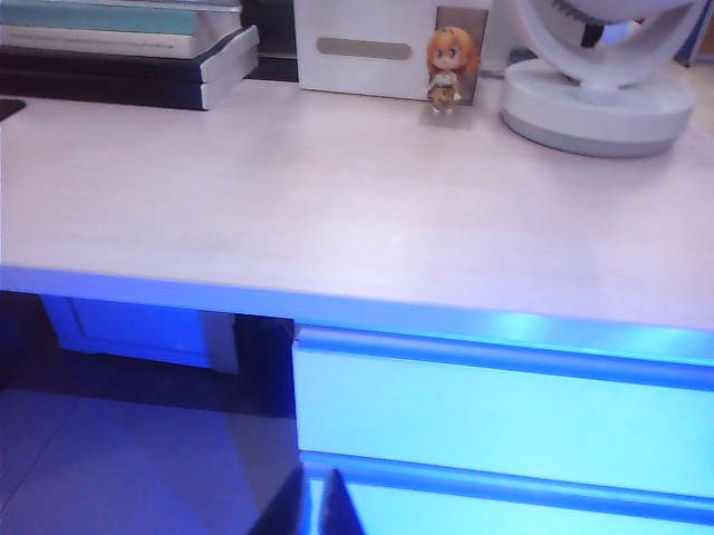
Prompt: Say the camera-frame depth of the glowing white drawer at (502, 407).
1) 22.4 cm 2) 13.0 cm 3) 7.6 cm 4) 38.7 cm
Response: 4) 38.7 cm

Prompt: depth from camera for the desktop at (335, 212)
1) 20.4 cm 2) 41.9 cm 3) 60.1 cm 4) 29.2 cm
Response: 2) 41.9 cm

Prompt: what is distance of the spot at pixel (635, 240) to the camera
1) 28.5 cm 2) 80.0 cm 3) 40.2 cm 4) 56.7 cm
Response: 3) 40.2 cm

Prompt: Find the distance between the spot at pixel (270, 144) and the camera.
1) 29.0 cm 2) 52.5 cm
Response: 2) 52.5 cm

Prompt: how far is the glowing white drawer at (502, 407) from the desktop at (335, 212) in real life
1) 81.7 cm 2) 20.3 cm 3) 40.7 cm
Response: 2) 20.3 cm

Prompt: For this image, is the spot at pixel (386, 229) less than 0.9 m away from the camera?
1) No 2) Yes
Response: 2) Yes

